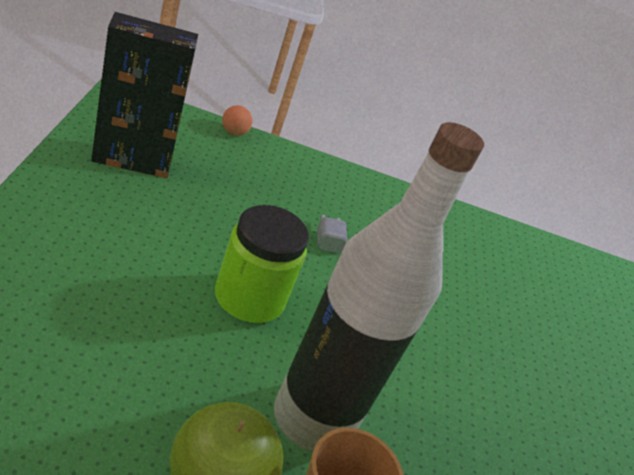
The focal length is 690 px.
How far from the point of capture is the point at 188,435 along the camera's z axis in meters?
0.483

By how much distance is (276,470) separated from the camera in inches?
19.31

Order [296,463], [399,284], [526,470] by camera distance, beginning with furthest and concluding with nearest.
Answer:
[526,470]
[296,463]
[399,284]

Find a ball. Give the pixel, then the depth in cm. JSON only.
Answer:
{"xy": [237, 120], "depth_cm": 88.1}

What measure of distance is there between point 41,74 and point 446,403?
180.4 centimetres

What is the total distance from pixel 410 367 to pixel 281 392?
163mm

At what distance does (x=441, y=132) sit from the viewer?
0.421 metres

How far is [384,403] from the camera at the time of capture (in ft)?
2.113

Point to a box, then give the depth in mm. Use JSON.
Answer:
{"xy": [141, 94], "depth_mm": 724}

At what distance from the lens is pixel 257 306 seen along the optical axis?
0.647 metres

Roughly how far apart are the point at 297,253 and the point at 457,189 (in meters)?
0.215

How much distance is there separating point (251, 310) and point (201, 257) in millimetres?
100

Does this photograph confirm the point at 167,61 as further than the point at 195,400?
Yes

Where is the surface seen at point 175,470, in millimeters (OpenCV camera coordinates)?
(-99, 164, 481)

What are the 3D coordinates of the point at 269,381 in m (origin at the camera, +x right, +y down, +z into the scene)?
(-0.043, 0.131, 0.622)

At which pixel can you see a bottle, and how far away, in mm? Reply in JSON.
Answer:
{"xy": [375, 300], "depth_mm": 469}

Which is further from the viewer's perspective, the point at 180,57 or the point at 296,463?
the point at 180,57

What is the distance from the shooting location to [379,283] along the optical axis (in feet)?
1.525

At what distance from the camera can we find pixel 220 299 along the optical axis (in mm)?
663

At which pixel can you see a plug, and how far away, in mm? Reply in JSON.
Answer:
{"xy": [331, 235], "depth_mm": 771}

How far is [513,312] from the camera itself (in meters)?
0.809
